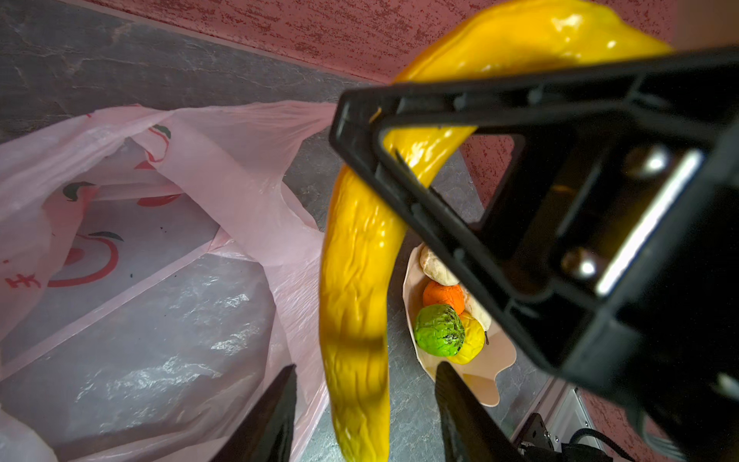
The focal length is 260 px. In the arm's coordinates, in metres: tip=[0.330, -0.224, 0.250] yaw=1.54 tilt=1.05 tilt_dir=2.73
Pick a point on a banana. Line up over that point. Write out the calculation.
Banana: at (356, 299)
Going straight down, the gripper lands at: (364, 379)
Gap right in the picture: about -0.014 m
Gap up in the picture: about 0.023 m
Picture right, in the arm's axes = (cos(yaw), sin(yaw)) = (cos(1.54), sin(1.54)) = (0.031, 1.000)
Picture up, in the arm's axes = (-sin(yaw), cos(yaw)) = (-1.000, 0.031)
Move = gap right * picture right + gap up * picture up = -0.014 * (0.031, 1.000) + 0.023 * (-1.000, 0.031) = (-0.023, -0.013) m
Target = tip + move = (0.330, -0.224) + (-0.023, -0.013) = (0.307, -0.237) m
Distance to move = sqrt((-0.023)^2 + (-0.013)^2) = 0.026 m
Lined up already (within 0.02 m)? 0.026 >= 0.02, so no
